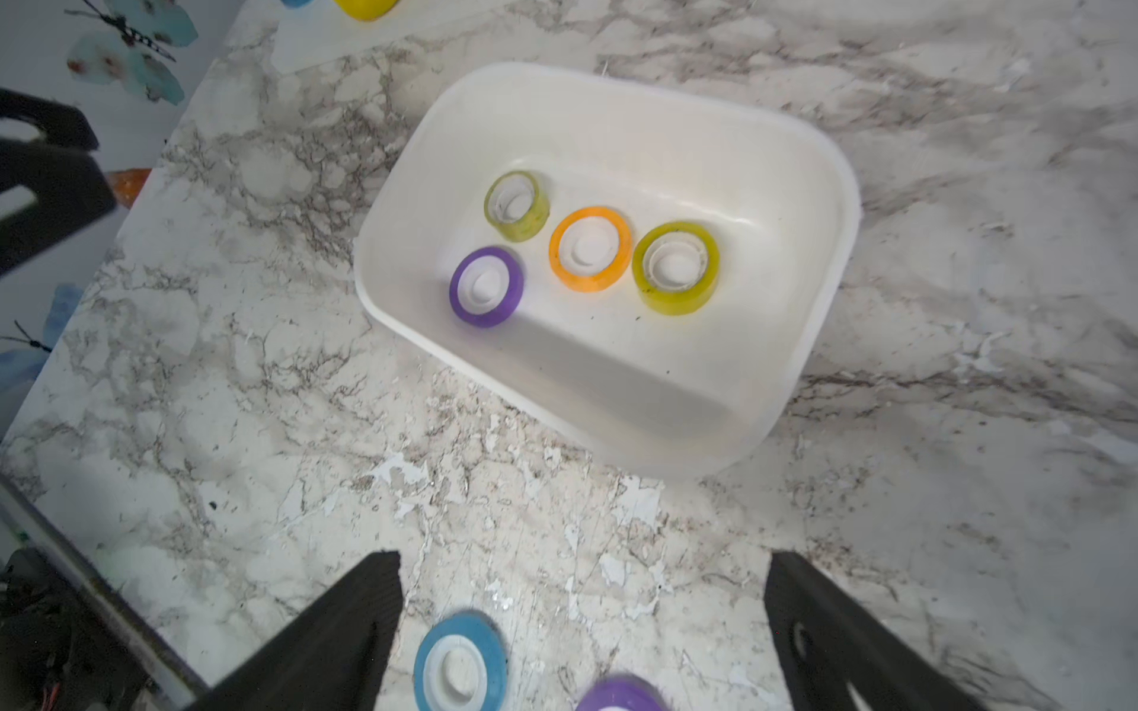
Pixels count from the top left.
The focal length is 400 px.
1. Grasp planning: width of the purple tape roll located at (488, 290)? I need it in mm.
53 mm
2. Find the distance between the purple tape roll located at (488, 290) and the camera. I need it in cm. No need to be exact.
28 cm
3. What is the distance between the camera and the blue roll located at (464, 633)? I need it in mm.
220 mm
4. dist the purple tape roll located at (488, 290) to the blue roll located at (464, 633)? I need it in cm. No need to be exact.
19 cm
